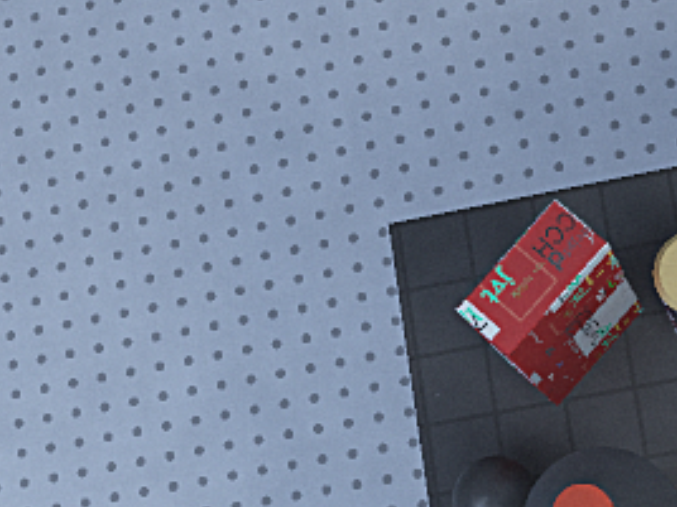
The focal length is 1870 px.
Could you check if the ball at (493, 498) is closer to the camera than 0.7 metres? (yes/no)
No
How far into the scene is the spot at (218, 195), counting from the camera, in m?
2.02
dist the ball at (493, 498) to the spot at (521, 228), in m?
0.20
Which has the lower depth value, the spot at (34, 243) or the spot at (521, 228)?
spot at (521, 228)
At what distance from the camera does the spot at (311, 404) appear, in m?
1.94
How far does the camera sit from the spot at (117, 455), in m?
1.98
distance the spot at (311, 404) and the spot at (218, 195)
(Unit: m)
0.25
